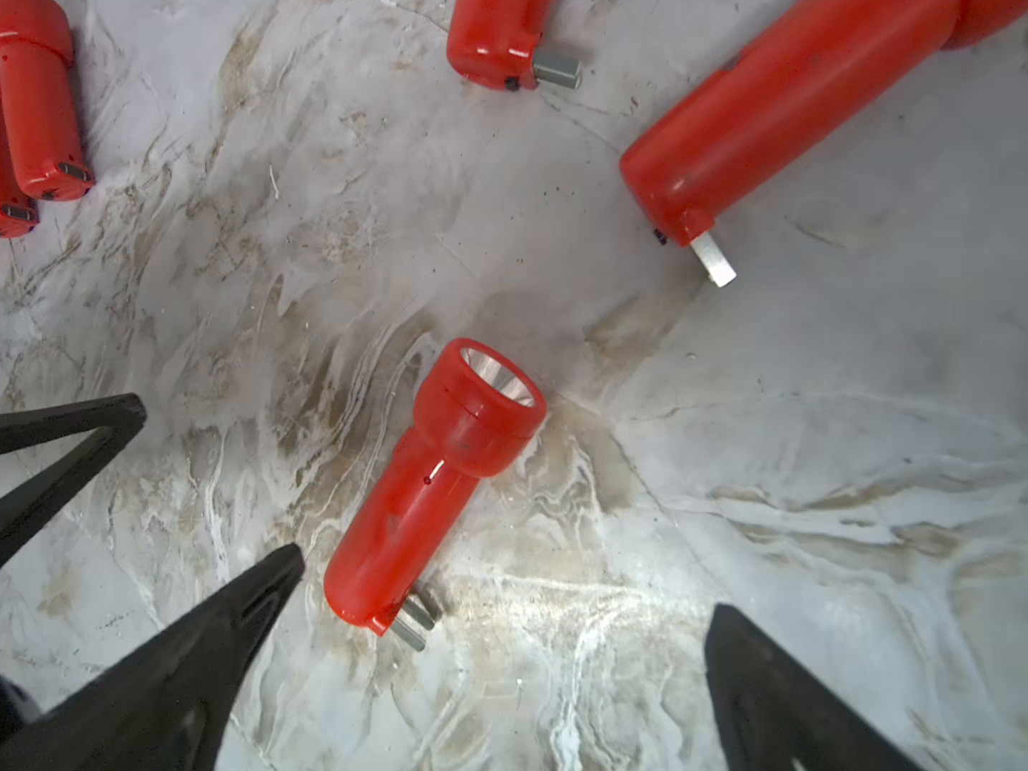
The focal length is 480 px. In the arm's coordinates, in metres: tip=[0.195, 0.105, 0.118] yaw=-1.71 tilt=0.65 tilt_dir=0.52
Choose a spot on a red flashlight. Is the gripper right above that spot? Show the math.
Red flashlight: pixel (26, 31)
Going straight down, the gripper lands at: (587, 505)
Error right in the picture ≈ -0.343 m
Error up in the picture ≈ 0.251 m
Picture right, in the arm's axes = (cos(yaw), sin(yaw)) = (cos(-1.71), sin(-1.71)) = (-0.139, -0.990)
Picture up, in the arm's axes = (-sin(yaw), cos(yaw)) = (0.990, -0.139)
Move = error right × picture right + error up × picture up = -0.343 × (-0.139, -0.990) + 0.251 × (0.990, -0.139) = (0.296, 0.305) m
Target = tip + move = (0.195, 0.105) + (0.296, 0.305) = (0.491, 0.410) m
Distance to move = √(0.296² + 0.305²) = 0.425 m
Lined up (within 0.02 m)? 0.425 ≥ 0.02, so no
